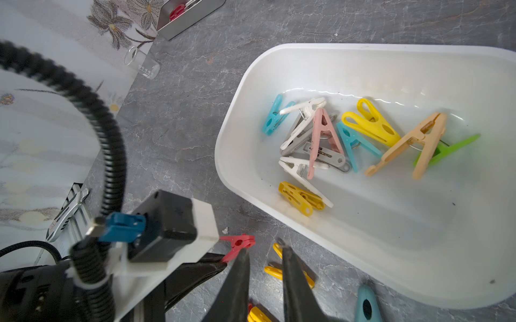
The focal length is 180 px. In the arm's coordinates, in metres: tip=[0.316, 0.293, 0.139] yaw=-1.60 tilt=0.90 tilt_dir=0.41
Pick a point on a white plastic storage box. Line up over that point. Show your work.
White plastic storage box: pixel (427, 234)
Where the gripper would land: (317, 240)
Offset right in the image ≈ 0.097 m
Offset up in the image ≈ 0.009 m
Image right, in the arm's axes = (cos(yaw), sin(yaw)) = (cos(-1.60), sin(-1.60)) = (-0.029, -1.000)
Image up, in the arm's axes = (-sin(yaw), cos(yaw)) = (1.000, -0.029)
Move = offset right × image right + offset up × image up = 0.097 × (-0.029, -1.000) + 0.009 × (1.000, -0.029) = (0.006, -0.097) m
Goal = tip + move = (0.316, 0.293) + (0.006, -0.097) = (0.322, 0.196) m
Distance to move = √(0.006² + (-0.097)²) = 0.097 m
Lined up to begin with (within 0.02 m)? 0.097 ≥ 0.02, so no
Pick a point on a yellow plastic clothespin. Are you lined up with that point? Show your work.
Yellow plastic clothespin: pixel (371, 125)
Where the gripper would land: (317, 240)
Offset right in the image ≈ 0.068 m
Offset up in the image ≈ 0.103 m
Image right, in the arm's axes = (cos(yaw), sin(yaw)) = (cos(-1.60), sin(-1.60)) = (-0.029, -1.000)
Image up, in the arm's axes = (-sin(yaw), cos(yaw)) = (1.000, -0.029)
Move = offset right × image right + offset up × image up = 0.068 × (-0.029, -1.000) + 0.103 × (1.000, -0.029) = (0.101, -0.071) m
Goal = tip + move = (0.316, 0.293) + (0.101, -0.071) = (0.417, 0.222) m
Distance to move = √(0.101² + (-0.071)²) = 0.123 m
Lined up (within 0.02 m)? 0.123 ≥ 0.02, so no
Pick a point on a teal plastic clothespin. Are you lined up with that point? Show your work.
Teal plastic clothespin: pixel (352, 139)
Where the gripper would land: (317, 240)
Offset right in the image ≈ 0.049 m
Offset up in the image ≈ 0.096 m
Image right, in the arm's axes = (cos(yaw), sin(yaw)) = (cos(-1.60), sin(-1.60)) = (-0.029, -1.000)
Image up, in the arm's axes = (-sin(yaw), cos(yaw)) = (1.000, -0.029)
Move = offset right × image right + offset up × image up = 0.049 × (-0.029, -1.000) + 0.096 × (1.000, -0.029) = (0.095, -0.052) m
Goal = tip + move = (0.316, 0.293) + (0.095, -0.052) = (0.411, 0.241) m
Distance to move = √(0.095² + (-0.052)²) = 0.108 m
Lined up (within 0.02 m)? 0.108 ≥ 0.02, so no
